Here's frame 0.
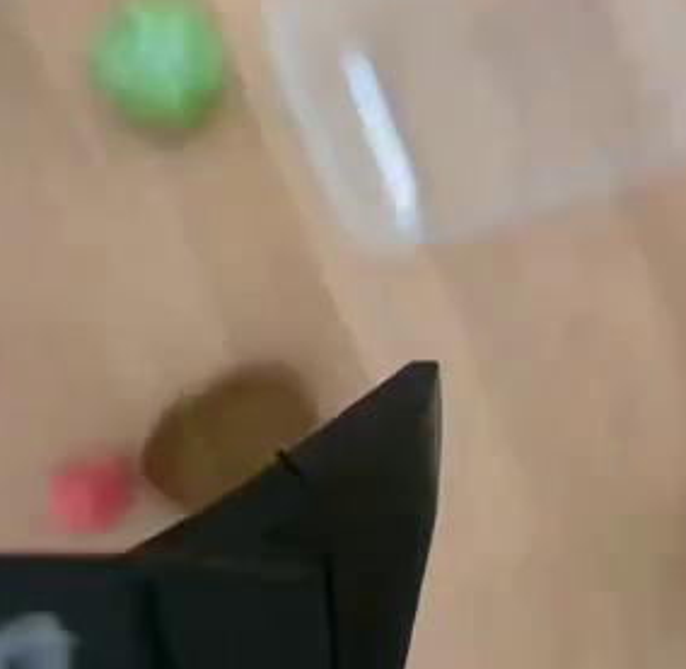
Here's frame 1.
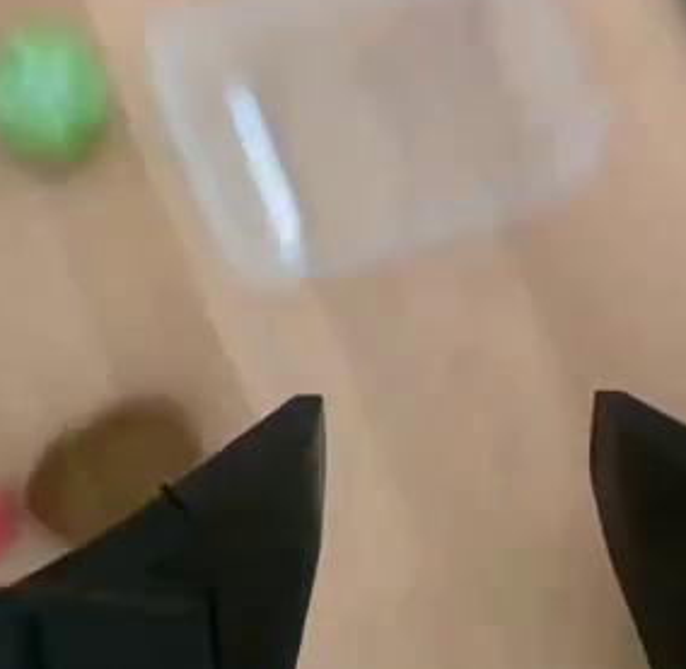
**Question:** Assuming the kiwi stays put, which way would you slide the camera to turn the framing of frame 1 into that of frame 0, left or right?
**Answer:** left

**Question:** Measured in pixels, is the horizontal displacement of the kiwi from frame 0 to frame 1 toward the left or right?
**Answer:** left

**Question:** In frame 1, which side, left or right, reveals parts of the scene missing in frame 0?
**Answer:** right

